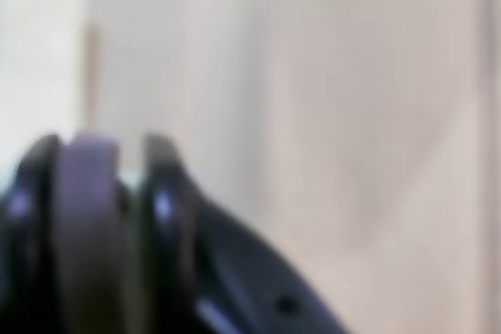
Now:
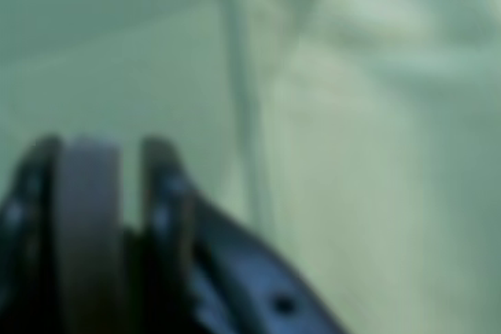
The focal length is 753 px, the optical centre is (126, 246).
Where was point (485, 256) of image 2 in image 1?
out of view
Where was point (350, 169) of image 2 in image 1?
out of view
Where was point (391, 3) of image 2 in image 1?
out of view
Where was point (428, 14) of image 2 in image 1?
out of view
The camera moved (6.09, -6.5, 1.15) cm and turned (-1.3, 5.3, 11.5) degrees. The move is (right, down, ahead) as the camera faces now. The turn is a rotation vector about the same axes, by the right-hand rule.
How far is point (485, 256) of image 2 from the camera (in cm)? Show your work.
Match in image 1: out of view, so can't triangulate
Depth by eye ≈ 33.0 cm
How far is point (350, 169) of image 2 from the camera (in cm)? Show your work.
Match in image 1: out of view, so can't triangulate
Depth by eye ≈ 34.1 cm
